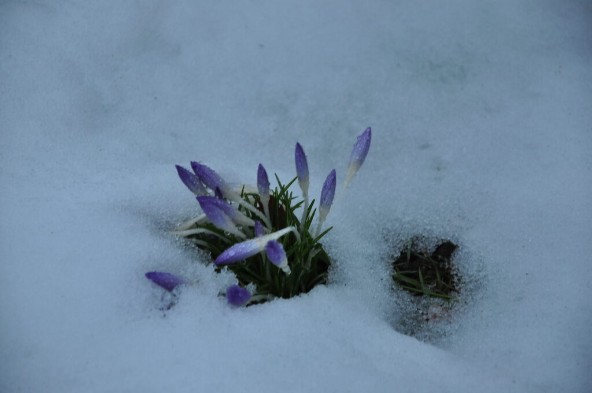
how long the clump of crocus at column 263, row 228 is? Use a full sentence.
Physically, the clump of crocus at column 263, row 228 is about 18.0 cm in length.
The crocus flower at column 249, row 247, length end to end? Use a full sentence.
The span of the crocus flower at column 249, row 247 along its longest direction is 5.7 cm.
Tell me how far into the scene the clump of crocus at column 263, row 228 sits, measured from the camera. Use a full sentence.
The z-distance from the camera to the clump of crocus at column 263, row 228 is 53.2 cm.
